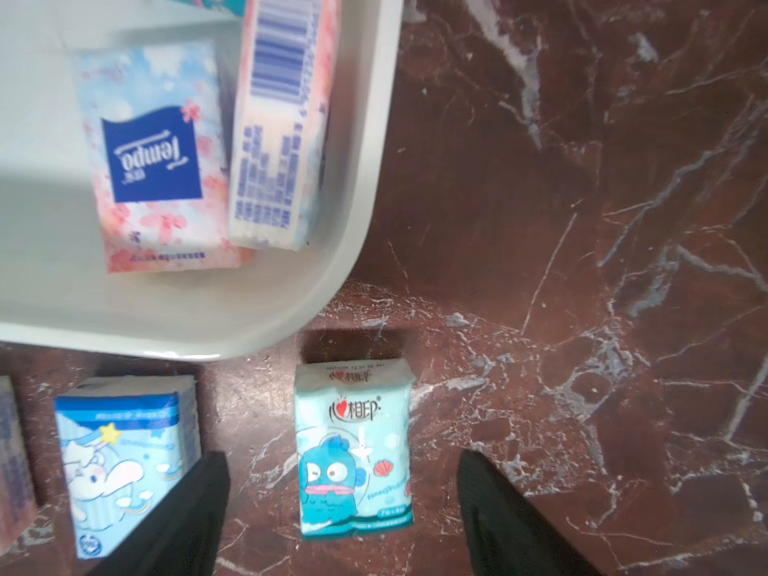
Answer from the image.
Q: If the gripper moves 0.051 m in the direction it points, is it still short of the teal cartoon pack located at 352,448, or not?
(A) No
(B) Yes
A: A
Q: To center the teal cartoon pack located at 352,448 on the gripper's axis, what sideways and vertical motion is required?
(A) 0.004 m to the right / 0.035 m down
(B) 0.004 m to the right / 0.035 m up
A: A
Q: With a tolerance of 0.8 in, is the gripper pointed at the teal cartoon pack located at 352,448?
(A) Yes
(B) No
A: B
